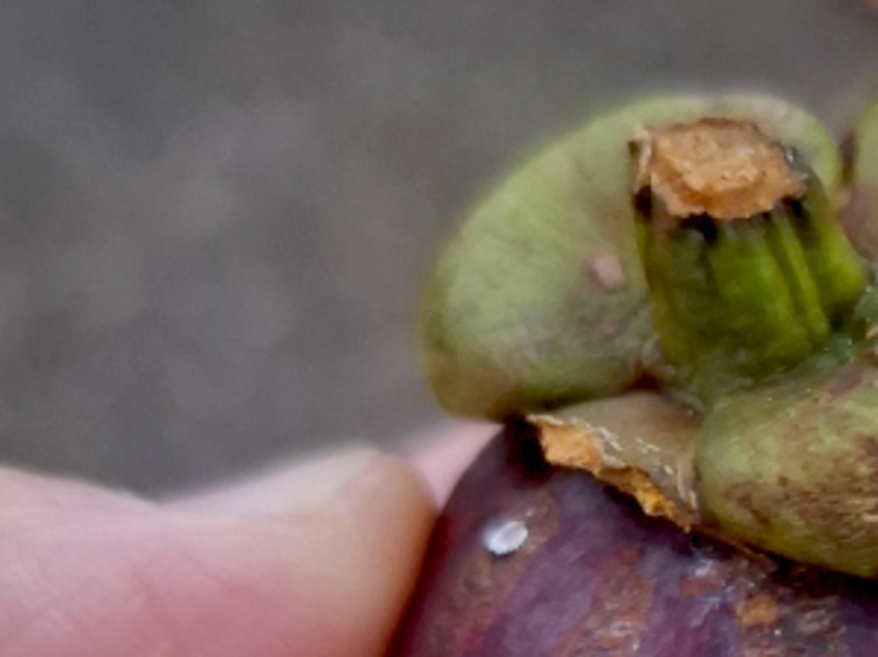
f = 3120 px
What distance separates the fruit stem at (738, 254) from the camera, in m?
The depth is 0.162 m.
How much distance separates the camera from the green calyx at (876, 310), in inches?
Estimated at 6.5 in.
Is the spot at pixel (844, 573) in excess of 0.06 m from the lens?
Yes
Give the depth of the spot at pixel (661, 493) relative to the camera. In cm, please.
16.2 cm or so.
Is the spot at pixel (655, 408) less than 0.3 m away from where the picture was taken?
Yes
